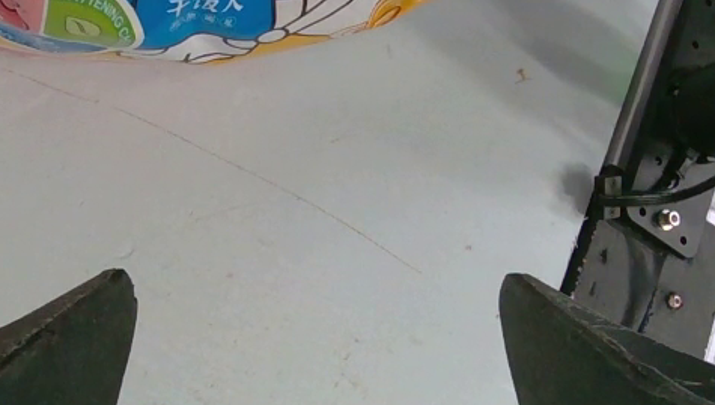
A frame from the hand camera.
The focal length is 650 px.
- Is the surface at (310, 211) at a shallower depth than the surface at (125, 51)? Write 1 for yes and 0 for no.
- 0
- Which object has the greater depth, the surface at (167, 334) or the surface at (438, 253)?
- The surface at (438, 253).
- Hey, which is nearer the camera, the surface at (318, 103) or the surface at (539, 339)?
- The surface at (539, 339).
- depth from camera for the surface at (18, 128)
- 0.299m.
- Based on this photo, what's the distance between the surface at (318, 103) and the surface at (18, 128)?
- 0.156m.
